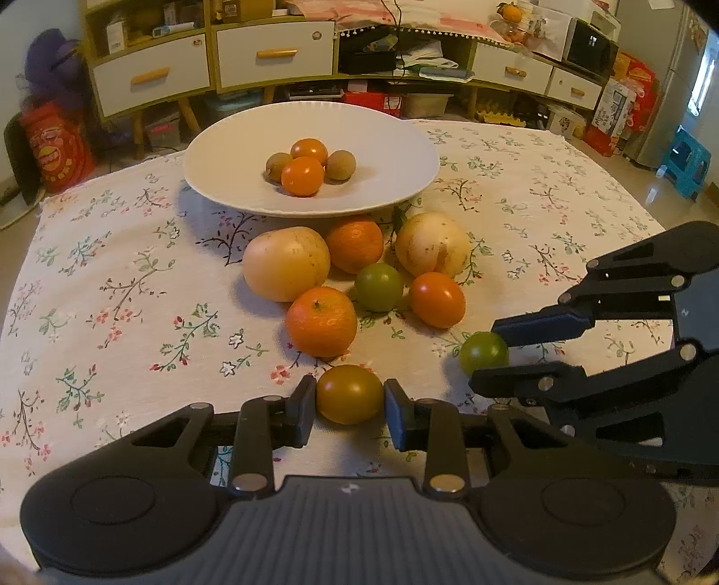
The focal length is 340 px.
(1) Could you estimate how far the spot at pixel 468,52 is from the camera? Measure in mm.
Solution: 916 mm.
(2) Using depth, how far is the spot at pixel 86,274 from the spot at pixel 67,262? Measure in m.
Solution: 0.038 m.
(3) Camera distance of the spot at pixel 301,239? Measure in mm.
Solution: 175 mm.
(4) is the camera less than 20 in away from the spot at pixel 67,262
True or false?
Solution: True.
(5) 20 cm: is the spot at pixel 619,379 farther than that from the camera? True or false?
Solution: False.
